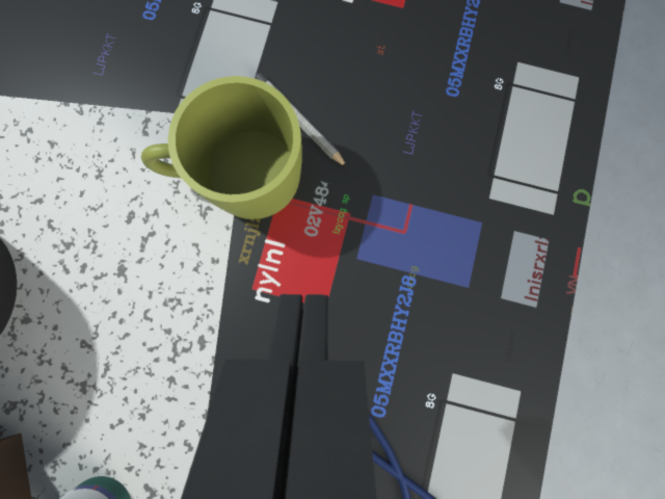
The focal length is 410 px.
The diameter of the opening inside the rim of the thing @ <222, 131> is 2.9 inches.
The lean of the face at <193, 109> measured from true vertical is 1°.
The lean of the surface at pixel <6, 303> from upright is 4°.
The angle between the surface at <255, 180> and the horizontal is 0°.
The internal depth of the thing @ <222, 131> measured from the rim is 2.6 inches.
